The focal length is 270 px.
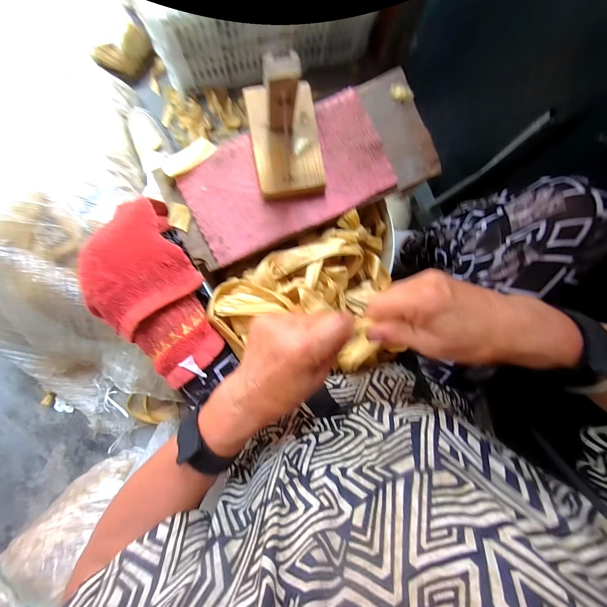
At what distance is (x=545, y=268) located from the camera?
307 millimetres

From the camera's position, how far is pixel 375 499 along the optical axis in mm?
197

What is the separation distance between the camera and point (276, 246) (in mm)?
390

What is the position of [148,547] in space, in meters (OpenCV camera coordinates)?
(-0.122, 0.192, 0.213)

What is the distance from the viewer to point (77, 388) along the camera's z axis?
635mm

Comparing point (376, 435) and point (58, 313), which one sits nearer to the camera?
point (376, 435)

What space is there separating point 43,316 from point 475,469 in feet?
2.32

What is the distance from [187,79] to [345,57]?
1.302 ft

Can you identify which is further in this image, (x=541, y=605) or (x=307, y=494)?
(x=307, y=494)

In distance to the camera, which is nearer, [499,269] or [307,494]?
[307,494]

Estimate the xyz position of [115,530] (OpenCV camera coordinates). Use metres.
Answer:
(-0.159, 0.193, 0.229)

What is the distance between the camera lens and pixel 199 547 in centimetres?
21.3

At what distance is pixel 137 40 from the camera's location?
623 millimetres

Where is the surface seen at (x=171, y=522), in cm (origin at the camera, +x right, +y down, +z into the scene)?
(-11.1, 18.3, 22.6)

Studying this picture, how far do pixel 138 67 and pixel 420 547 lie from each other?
0.99 meters

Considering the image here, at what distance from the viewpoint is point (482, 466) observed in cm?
20.7

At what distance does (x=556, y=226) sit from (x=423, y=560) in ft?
1.11

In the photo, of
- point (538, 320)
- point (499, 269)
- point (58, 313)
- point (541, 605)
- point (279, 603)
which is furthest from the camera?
point (58, 313)

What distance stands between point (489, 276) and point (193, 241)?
0.39 metres

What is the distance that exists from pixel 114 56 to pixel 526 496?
1008 mm

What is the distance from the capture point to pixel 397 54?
646 millimetres

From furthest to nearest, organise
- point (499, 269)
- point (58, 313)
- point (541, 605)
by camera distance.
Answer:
1. point (58, 313)
2. point (499, 269)
3. point (541, 605)

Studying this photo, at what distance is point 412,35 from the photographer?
1.935 ft
